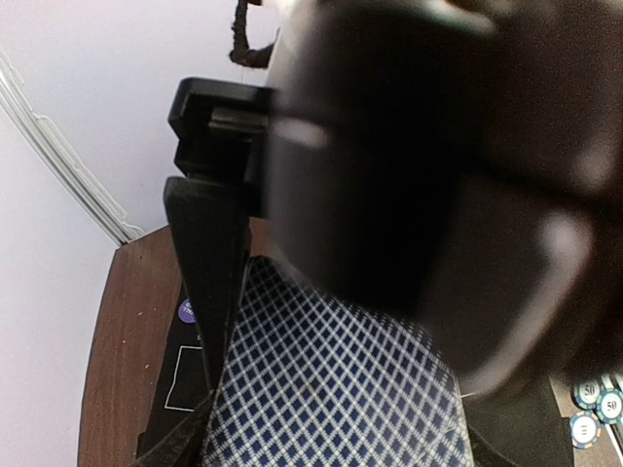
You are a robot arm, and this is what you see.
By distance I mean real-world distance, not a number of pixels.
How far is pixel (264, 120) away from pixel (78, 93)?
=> 644 millimetres
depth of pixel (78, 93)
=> 468 millimetres
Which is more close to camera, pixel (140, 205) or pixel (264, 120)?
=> pixel (264, 120)
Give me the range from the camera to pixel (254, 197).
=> 84 millimetres
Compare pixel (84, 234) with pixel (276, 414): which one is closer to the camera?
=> pixel (276, 414)
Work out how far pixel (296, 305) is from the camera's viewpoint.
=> 85 millimetres
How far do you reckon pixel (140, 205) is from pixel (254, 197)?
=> 726 millimetres
